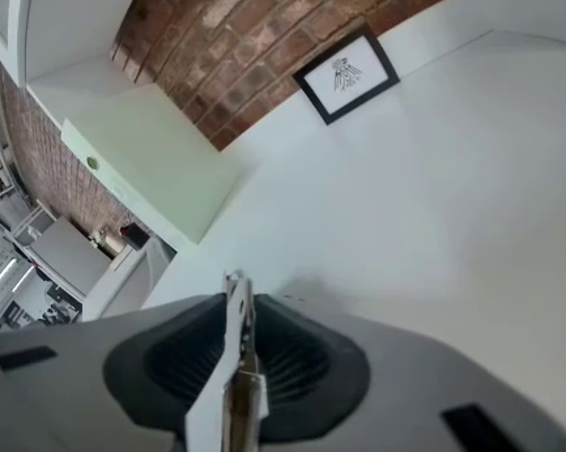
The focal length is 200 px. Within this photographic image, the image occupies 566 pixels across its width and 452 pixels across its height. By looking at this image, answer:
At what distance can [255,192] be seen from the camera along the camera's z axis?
1.116 feet

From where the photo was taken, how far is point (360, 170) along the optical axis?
0.678 ft

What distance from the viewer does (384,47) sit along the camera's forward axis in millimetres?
240

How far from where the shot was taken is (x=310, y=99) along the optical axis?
0.31m

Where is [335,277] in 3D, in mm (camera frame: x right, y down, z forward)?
(39, 38, 147)

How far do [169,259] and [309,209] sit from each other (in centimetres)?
39.0

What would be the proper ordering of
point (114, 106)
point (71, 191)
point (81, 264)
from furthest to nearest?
point (81, 264) → point (71, 191) → point (114, 106)

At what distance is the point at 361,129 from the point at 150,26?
22.00 inches

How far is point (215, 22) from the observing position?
277mm

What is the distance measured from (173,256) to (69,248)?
1948 mm

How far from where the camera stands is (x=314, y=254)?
17.4 cm

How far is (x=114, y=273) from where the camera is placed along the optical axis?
88.9 cm

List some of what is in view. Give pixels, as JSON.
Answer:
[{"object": "thin metal clip", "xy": [234, 403]}]

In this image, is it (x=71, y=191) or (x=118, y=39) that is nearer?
(x=118, y=39)

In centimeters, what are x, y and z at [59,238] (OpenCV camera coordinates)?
(-212.7, 22.6, 118.5)

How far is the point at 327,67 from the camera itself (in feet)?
0.88

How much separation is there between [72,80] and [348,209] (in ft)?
1.90

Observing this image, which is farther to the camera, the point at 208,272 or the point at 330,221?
the point at 208,272
